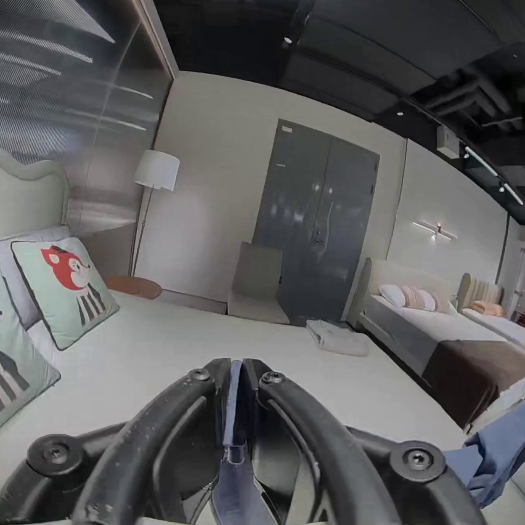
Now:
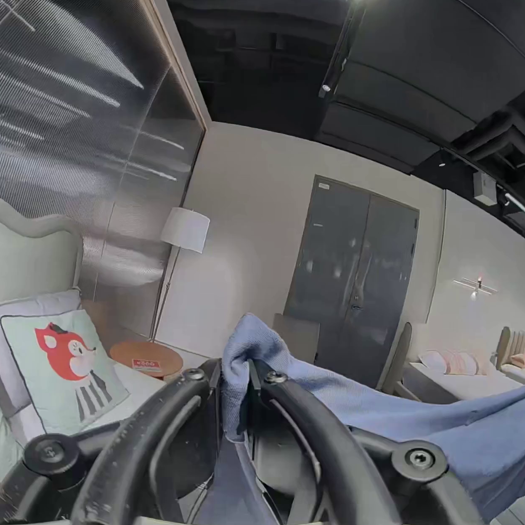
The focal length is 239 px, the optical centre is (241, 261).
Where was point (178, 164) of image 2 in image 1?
[147, 113]
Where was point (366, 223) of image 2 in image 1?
[327, 164]
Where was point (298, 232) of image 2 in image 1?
[263, 171]
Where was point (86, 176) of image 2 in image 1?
[68, 126]
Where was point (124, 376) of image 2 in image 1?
[115, 295]
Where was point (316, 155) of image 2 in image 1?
[280, 100]
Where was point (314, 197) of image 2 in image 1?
[277, 139]
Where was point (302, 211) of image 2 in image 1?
[266, 152]
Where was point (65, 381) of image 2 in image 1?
[68, 290]
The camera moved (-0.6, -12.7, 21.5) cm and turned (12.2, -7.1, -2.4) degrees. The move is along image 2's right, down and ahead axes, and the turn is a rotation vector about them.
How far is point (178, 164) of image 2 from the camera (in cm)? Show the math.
Match in image 1: (147, 113)
Lens distortion: too large to triangulate
Depth by eye: about 224.2 cm
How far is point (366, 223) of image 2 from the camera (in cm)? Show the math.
Match in image 1: (327, 164)
Lens distortion: too large to triangulate
Depth by eye: about 248.9 cm
